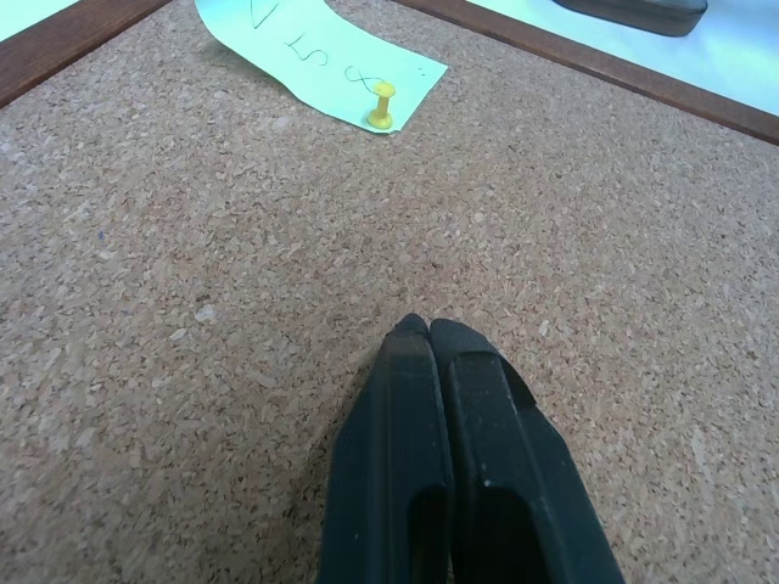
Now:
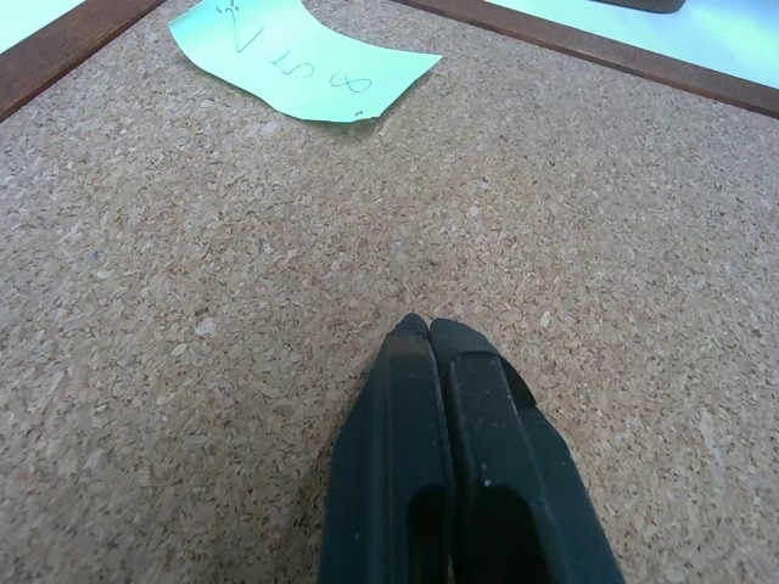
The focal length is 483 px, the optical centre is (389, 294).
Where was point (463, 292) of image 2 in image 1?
[463, 296]
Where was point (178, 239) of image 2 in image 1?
[183, 225]
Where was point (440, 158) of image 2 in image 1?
[447, 163]
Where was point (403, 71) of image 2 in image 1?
[417, 74]
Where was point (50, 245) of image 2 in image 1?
[56, 223]
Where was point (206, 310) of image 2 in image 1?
[207, 297]
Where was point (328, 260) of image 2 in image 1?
[331, 256]
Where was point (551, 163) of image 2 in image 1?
[558, 176]
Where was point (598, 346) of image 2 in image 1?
[594, 357]
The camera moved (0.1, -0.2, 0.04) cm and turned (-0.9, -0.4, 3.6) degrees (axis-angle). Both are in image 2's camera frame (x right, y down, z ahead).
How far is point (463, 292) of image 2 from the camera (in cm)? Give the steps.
Match in image 1: (463, 296)
Lens distortion: small
Corrected for the turn = (463, 296) rotated by (0.9, 0.4, -3.6) degrees = (466, 284)
Disparity in y = 284 - 292 = -8 px, too small to triangulate
Depth by eye ≈ 11.5 cm
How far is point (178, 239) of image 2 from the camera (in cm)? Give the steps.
Match in image 1: (183, 225)
Lens distortion: small
Corrected for the turn = (183, 225) rotated by (0.9, 0.4, -3.6) degrees = (182, 230)
Disparity in y = 230 - 239 = -9 px, too small to triangulate
Depth by eye ≈ 11.2 cm
